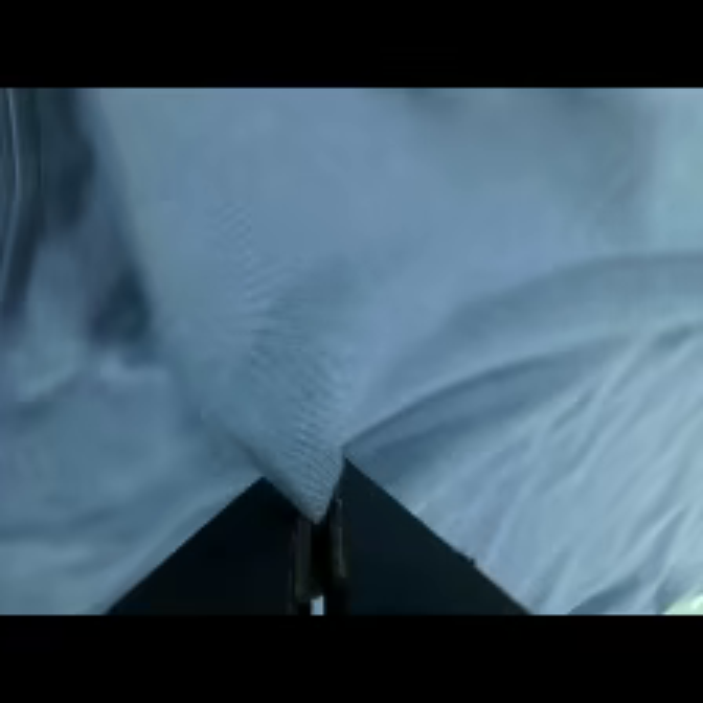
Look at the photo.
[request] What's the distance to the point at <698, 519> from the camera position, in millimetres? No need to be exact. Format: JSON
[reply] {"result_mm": 398}
